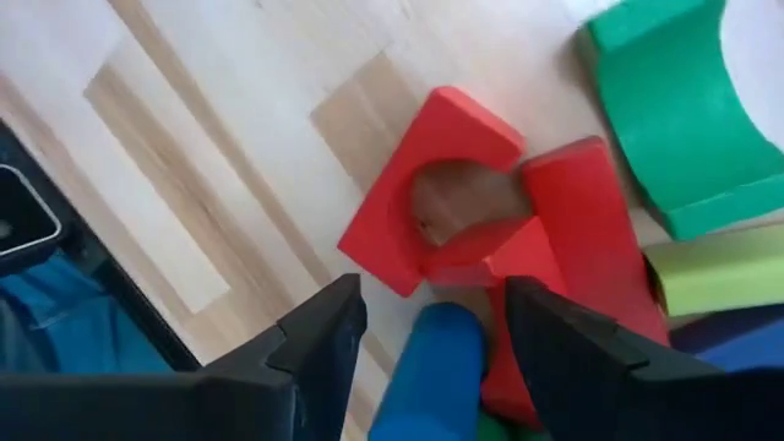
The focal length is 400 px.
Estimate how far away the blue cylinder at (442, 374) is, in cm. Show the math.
Real size: about 2.8 cm
Opposite edges: (394, 370), (481, 378)
Size in pixels = sqrt((481 - 394)^2 + (378 - 370)^2) = 87 px
Distance = focal length * real size / size in pixels = 400 * 2.8 / 87 = 12.9 cm
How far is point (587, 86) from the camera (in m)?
0.118
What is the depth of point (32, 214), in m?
0.185
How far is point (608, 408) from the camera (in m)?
0.063
